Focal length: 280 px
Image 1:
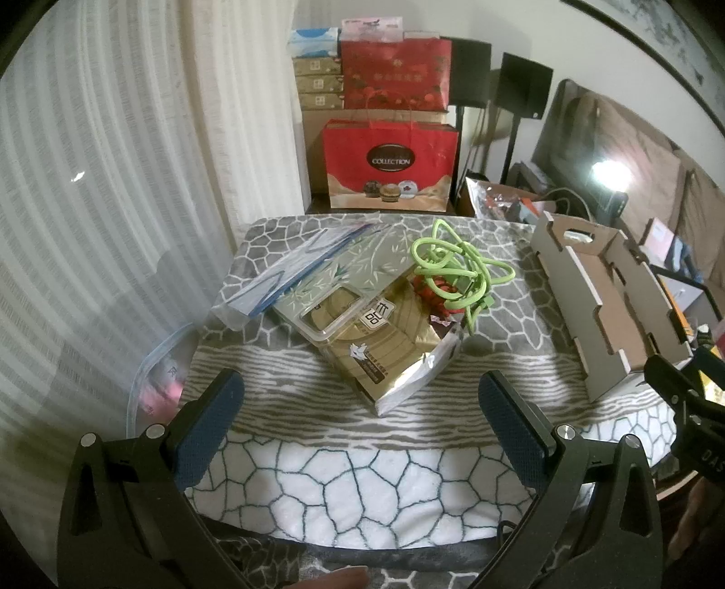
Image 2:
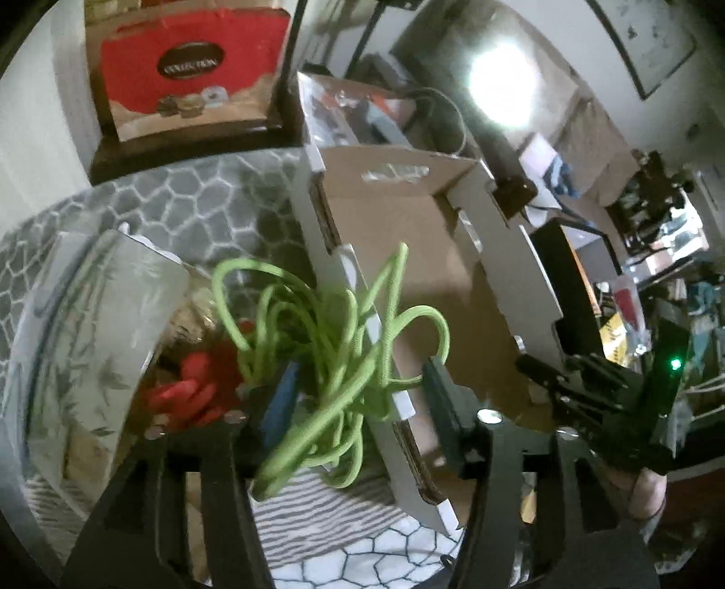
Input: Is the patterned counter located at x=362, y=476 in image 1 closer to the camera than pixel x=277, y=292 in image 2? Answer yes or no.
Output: No
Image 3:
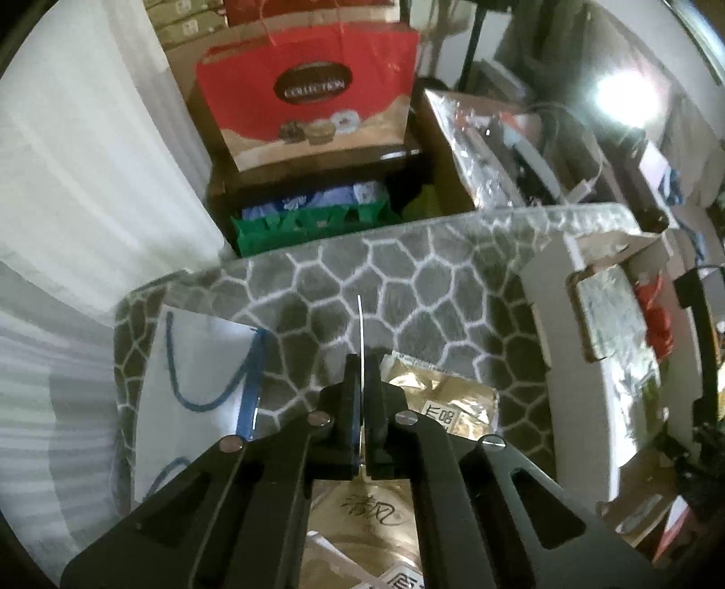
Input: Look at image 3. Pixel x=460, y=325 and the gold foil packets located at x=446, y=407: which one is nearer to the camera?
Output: The gold foil packets located at x=446, y=407
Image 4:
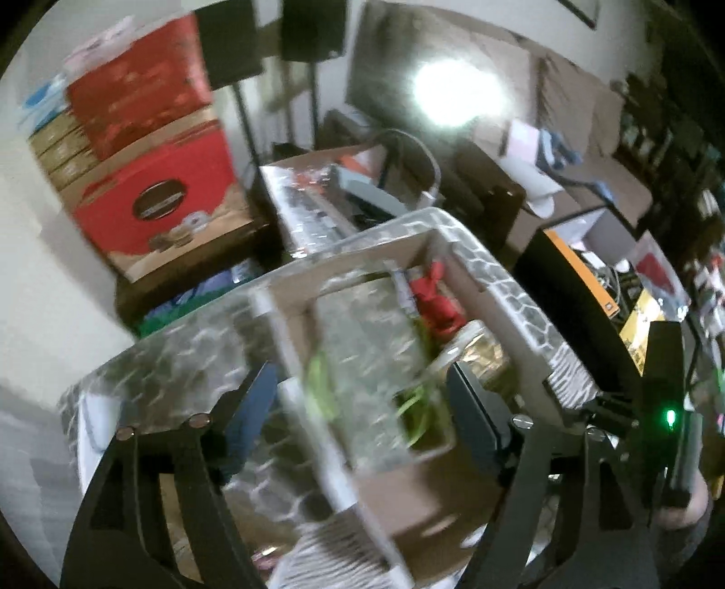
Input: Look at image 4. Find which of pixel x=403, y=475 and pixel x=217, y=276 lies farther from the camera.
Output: Pixel x=217, y=276
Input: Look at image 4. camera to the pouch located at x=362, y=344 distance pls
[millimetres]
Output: Approximately 228 mm
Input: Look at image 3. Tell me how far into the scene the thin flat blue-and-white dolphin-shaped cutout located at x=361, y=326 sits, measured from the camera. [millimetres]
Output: Approximately 176 mm
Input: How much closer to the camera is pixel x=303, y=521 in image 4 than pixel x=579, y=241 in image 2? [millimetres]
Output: 259 mm
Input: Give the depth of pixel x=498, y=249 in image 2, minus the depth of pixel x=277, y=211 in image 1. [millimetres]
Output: -312 mm
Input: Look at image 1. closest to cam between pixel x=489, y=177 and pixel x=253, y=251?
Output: Pixel x=253, y=251
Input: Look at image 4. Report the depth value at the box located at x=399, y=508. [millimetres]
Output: Approximately 174 mm
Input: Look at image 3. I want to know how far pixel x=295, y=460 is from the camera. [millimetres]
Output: Approximately 61 mm
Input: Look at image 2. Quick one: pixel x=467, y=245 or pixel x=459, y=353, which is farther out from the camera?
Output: Pixel x=467, y=245
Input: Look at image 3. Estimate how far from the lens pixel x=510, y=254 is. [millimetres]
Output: Approximately 199 mm
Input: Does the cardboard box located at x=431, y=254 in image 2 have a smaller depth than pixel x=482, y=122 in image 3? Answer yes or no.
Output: Yes
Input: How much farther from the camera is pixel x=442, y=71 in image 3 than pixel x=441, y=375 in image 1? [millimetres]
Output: 467 mm
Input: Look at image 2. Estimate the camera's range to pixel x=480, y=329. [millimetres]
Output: Approximately 238 mm
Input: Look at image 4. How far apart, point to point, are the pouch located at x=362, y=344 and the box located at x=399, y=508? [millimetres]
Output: Approximately 143 mm
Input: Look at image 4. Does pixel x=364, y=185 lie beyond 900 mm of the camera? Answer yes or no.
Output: No
